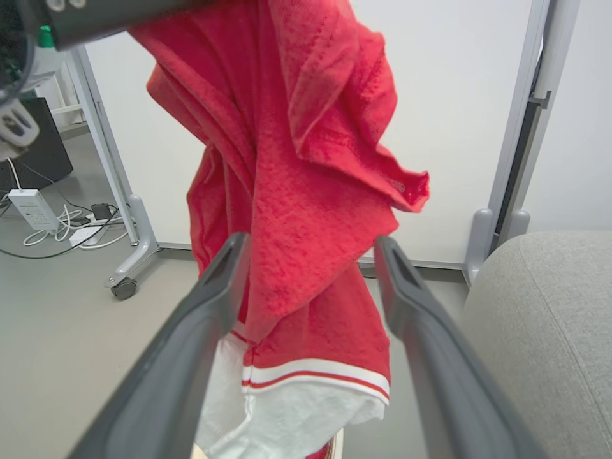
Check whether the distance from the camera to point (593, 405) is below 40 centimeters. yes
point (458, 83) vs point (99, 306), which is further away point (99, 306)
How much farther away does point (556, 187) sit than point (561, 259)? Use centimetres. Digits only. 28.5
